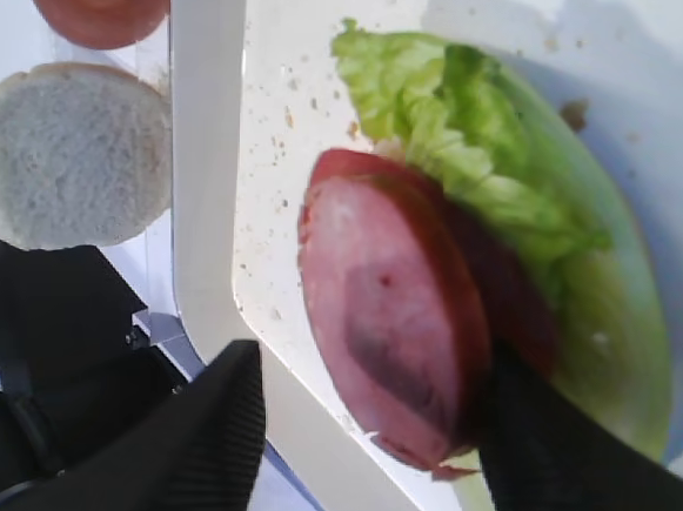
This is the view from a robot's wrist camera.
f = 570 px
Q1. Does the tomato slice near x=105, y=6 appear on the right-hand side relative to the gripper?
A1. no

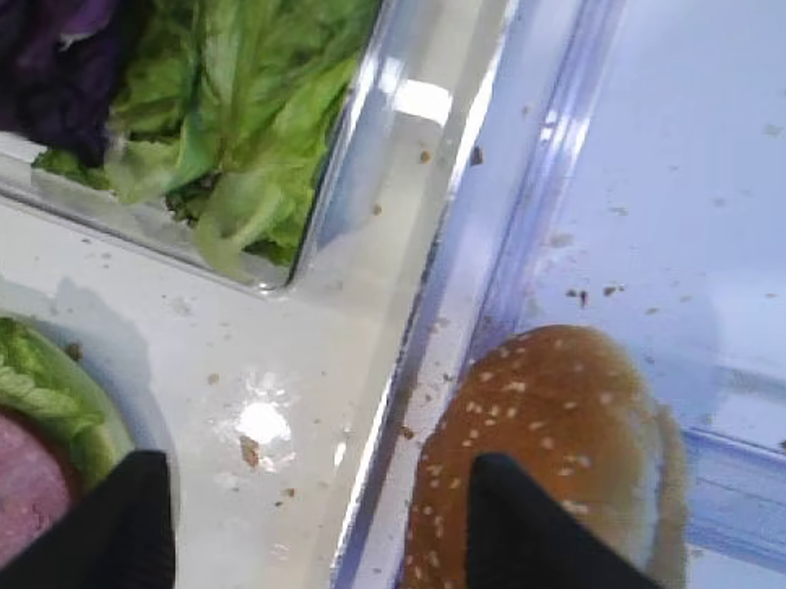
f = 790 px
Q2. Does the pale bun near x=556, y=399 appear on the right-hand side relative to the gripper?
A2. yes

